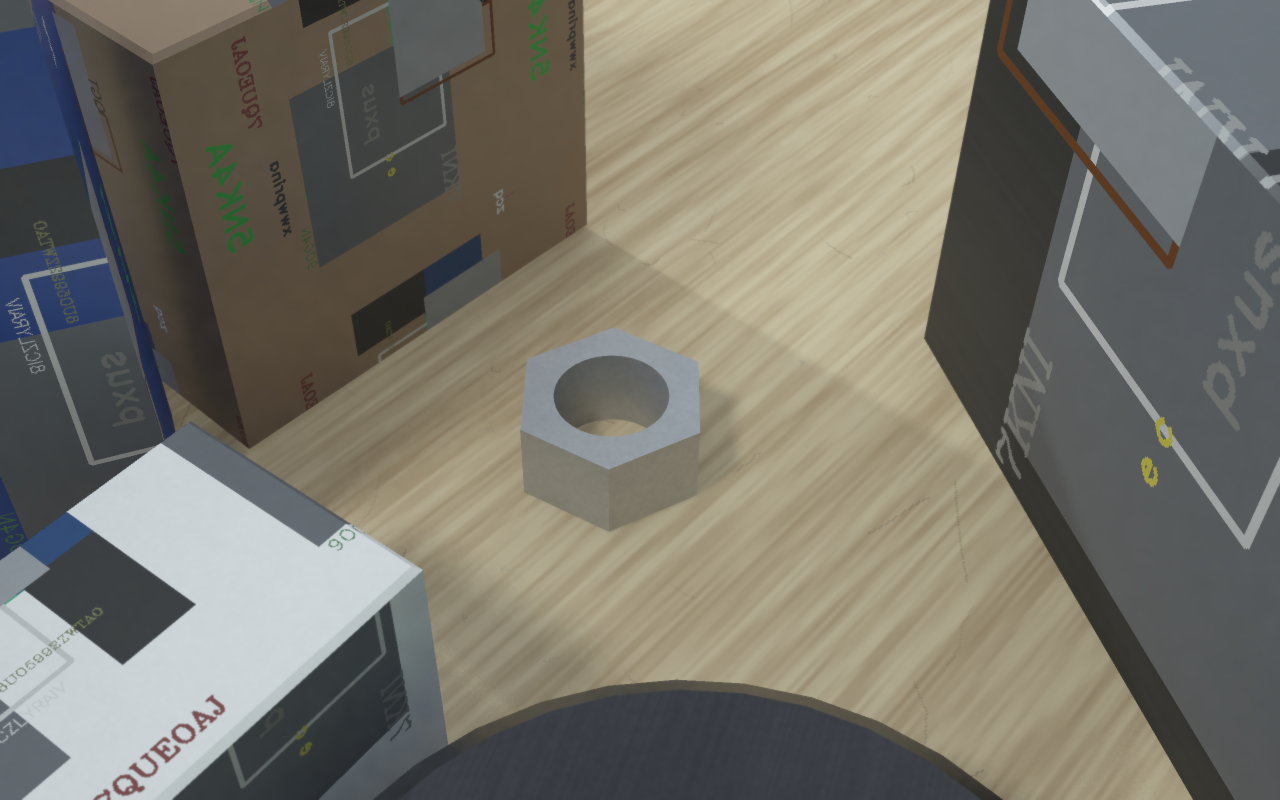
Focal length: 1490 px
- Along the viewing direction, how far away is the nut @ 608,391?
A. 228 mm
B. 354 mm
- A
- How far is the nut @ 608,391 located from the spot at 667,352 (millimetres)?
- 12 mm
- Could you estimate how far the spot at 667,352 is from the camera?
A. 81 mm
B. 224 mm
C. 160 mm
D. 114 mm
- B
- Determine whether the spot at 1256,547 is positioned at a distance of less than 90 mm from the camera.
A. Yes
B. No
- B
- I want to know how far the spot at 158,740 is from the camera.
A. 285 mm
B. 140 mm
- B
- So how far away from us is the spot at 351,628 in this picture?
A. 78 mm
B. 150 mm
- B
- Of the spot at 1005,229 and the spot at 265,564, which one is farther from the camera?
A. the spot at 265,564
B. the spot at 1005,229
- B
